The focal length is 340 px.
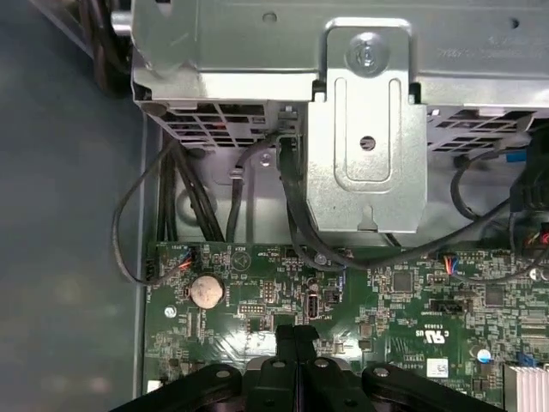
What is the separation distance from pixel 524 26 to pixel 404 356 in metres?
0.184

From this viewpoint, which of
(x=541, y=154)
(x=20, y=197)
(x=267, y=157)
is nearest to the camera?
(x=20, y=197)

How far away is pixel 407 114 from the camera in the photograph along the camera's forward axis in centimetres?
13.7

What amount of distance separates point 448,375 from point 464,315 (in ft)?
0.127

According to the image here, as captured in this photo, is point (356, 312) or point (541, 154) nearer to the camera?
point (541, 154)

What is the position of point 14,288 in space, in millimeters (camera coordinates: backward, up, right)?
(-110, -26, -84)

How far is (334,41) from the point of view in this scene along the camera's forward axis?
0.138 meters

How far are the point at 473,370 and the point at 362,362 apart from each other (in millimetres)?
70

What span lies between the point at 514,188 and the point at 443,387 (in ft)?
0.394

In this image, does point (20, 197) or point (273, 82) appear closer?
point (20, 197)

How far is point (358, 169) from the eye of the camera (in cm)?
13.6

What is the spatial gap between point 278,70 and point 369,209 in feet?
0.223

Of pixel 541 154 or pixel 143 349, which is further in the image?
pixel 143 349

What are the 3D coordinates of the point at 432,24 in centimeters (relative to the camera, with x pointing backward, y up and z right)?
(-13.8, 7.6, 6.6)

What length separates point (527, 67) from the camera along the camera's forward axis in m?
0.138

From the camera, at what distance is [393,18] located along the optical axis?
0.454ft

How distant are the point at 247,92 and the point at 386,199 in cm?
7.2

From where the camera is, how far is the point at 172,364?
0.213 meters

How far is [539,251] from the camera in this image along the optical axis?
0.683ft

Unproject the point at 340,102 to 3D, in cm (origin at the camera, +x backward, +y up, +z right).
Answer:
(-13.8, 4.3, 2.7)

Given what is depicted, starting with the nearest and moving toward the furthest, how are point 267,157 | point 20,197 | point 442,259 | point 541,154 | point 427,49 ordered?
1. point 20,197
2. point 427,49
3. point 541,154
4. point 442,259
5. point 267,157

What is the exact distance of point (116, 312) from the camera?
18.3 centimetres

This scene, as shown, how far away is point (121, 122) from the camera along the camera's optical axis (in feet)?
0.602
